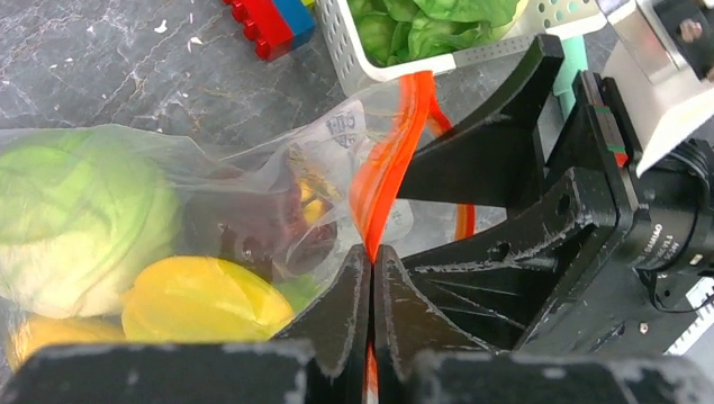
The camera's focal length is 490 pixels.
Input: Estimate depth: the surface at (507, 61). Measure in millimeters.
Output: Roughly 428 mm from the viewpoint.
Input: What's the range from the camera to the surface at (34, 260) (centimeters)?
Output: Estimated at 22.2 cm.
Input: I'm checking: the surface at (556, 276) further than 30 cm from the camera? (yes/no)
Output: no
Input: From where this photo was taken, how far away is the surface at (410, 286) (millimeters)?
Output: Depth: 109 mm.
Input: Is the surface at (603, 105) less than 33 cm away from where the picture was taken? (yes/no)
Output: yes
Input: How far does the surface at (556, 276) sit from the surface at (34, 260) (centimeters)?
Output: Somewhere around 22.1 cm.
